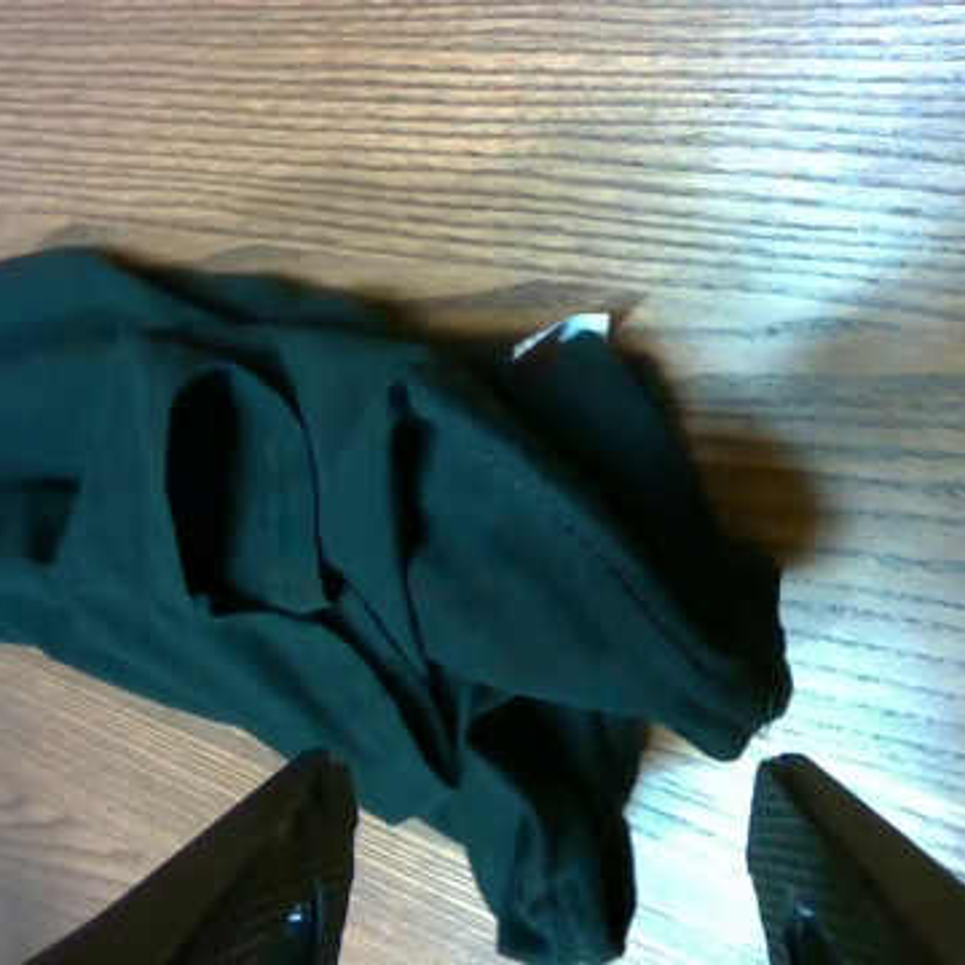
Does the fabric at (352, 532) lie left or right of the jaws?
left
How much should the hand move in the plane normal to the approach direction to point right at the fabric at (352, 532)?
left by 50 millimeters; down by 31 millimeters
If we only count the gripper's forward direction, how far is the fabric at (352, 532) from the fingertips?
approximately 119 millimeters
